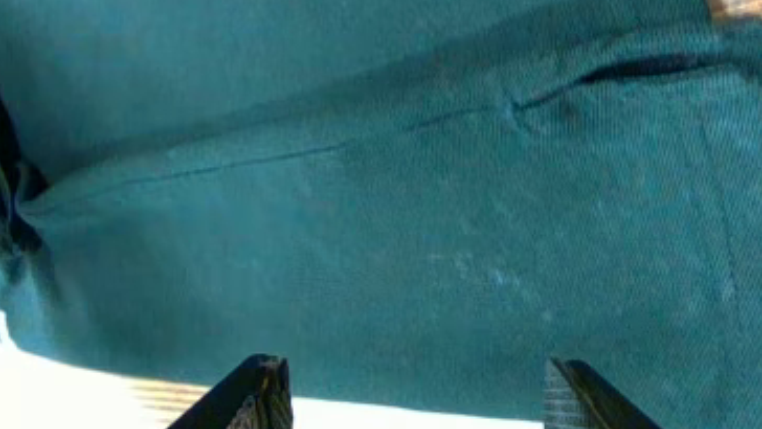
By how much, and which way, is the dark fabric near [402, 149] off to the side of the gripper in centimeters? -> left 0.5
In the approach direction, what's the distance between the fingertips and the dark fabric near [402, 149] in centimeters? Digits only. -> 10.9
